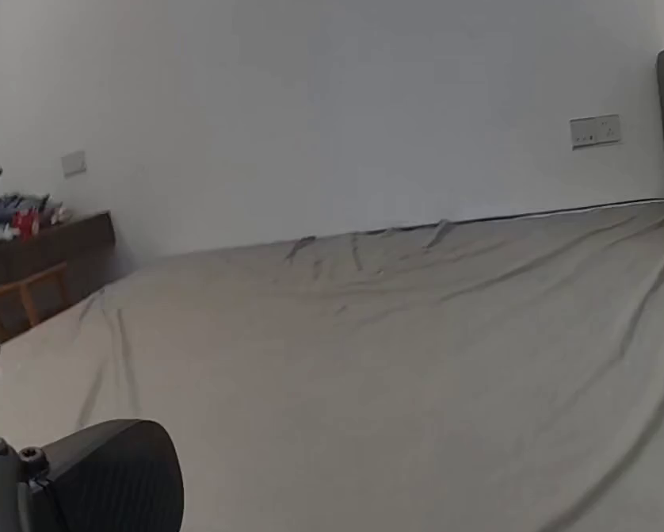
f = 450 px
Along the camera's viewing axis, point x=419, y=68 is 135.0 cm out.
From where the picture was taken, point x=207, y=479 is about 49.2 cm away.
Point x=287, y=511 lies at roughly 42.1 cm from the camera.
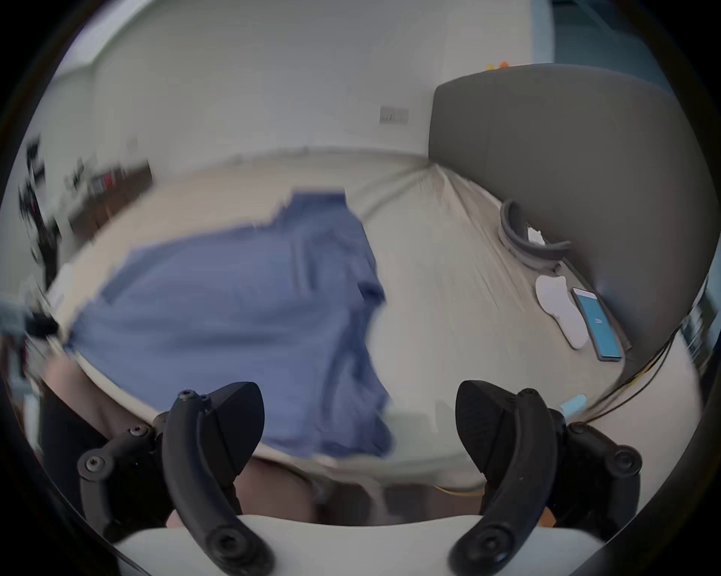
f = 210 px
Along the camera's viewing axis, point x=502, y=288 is 27.3 cm out.
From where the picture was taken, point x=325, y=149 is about 112.1 cm away.
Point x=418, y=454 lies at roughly 13.9 cm from the camera.
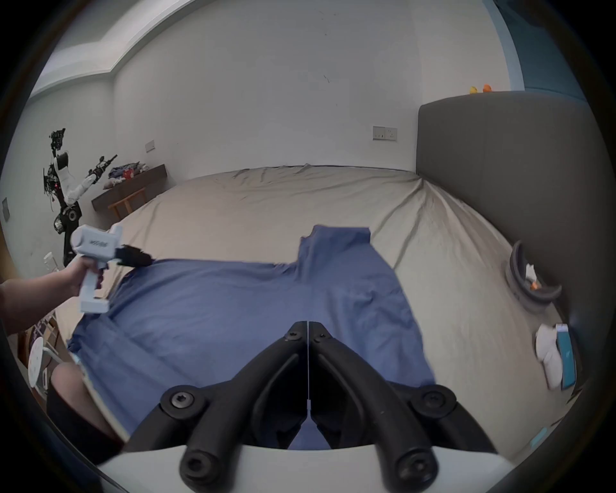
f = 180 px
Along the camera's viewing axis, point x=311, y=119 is 105.2 cm out.
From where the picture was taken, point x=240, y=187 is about 88.1 cm away.
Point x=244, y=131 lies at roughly 113.9 cm from the camera.
